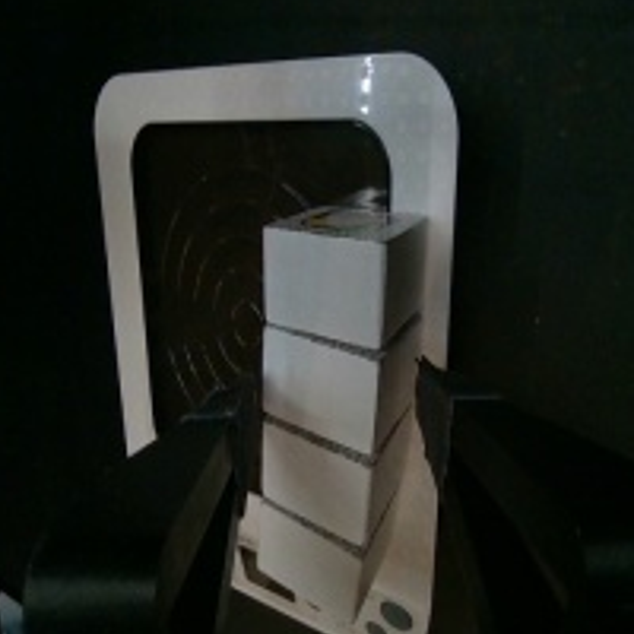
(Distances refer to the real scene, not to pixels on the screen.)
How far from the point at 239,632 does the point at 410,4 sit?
0.802 feet

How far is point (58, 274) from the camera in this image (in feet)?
0.924

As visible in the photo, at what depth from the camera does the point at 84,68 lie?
0.798ft

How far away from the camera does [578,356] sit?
17.0 centimetres

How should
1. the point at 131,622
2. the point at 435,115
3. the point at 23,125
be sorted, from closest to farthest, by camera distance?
the point at 131,622
the point at 435,115
the point at 23,125

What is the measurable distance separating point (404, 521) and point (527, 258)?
0.277 feet

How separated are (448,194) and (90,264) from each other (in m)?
0.199

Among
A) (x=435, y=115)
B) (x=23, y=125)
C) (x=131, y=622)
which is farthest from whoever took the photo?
(x=23, y=125)

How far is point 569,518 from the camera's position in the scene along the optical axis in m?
0.076

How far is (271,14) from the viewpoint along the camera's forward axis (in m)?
0.194

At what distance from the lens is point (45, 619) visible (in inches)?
2.81

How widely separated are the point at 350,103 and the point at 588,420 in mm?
115

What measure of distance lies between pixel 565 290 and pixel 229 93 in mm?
130

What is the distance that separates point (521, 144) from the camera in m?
0.167

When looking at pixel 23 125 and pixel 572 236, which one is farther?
pixel 23 125

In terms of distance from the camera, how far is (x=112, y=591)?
0.072m

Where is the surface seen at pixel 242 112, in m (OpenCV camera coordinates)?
(-0.028, -0.057, 0.186)

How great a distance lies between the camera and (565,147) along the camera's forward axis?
161mm

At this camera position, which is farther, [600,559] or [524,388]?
[524,388]

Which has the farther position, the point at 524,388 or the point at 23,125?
the point at 23,125

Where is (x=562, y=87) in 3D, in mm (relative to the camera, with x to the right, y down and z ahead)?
(77, -54, 158)

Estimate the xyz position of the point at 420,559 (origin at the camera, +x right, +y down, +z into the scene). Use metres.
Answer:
(0.039, 0.069, 0.187)

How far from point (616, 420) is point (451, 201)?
0.081 metres
